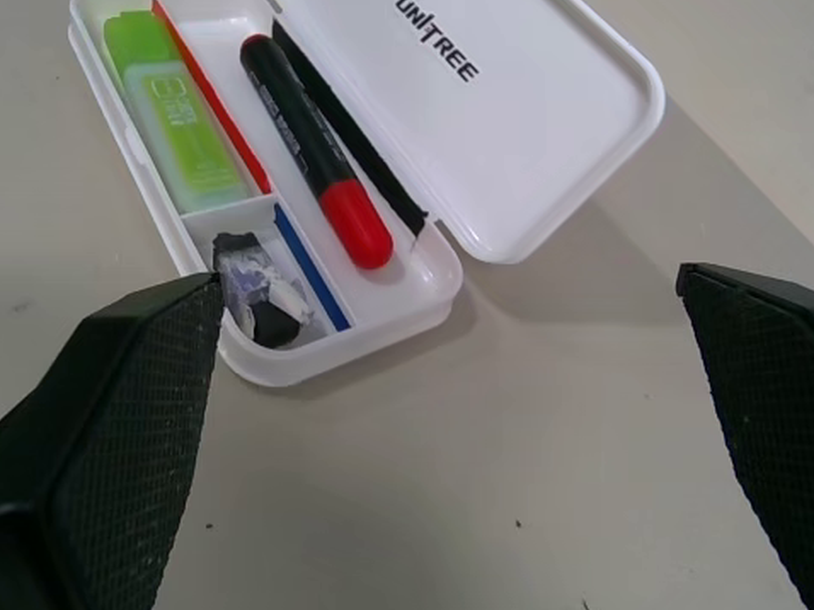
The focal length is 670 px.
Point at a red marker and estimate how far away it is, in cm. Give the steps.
Location: (312, 154)
Endpoints: (296, 164), (336, 141)
Apparent size = √((336 - 296)² + (164 - 141)²) = 46 px
Actual size ≈ 2.0 cm
Distance = focal length × actual size / apparent size = 670 × 2.0 / 46 = 29.1 cm
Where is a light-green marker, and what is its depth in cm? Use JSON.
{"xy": [176, 115], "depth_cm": 27.3}
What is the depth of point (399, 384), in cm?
23.3
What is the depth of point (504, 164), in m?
0.273
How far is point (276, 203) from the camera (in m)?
0.259
